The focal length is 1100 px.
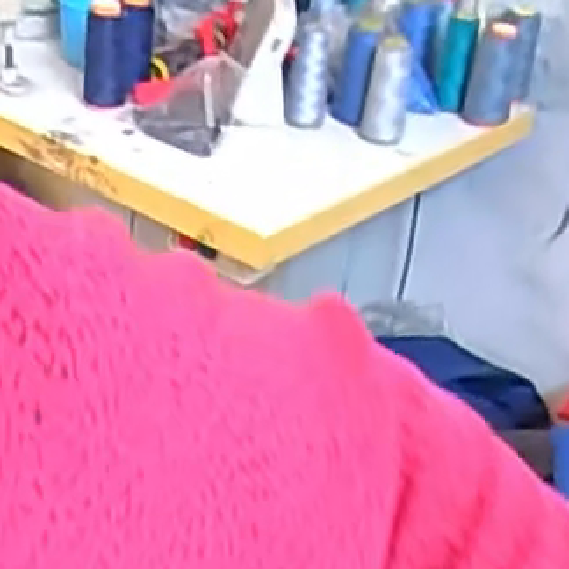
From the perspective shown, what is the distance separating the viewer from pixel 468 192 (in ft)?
4.88

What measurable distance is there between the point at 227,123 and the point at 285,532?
98.6 cm

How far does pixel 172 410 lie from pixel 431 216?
4.304ft

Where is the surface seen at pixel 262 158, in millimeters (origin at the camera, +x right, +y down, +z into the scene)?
(-25, -139, 1249)

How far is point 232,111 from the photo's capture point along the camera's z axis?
1197 millimetres

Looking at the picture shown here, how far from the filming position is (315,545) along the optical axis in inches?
9.45

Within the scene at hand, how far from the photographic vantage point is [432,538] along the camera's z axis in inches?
10.26

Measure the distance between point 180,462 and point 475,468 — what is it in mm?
87

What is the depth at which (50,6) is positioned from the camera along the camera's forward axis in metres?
1.44

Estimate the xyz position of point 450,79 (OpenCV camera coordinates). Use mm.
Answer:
(192, -234, 1299)

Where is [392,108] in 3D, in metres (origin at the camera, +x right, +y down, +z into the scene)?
(0.118, -0.191, 1.223)

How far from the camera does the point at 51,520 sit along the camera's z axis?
0.19 meters

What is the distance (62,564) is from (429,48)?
4.206 ft

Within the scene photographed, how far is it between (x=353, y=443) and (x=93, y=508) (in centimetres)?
7.5

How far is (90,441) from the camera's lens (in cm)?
19.6

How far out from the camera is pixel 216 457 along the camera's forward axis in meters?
0.23

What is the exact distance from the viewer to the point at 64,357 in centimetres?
18.9
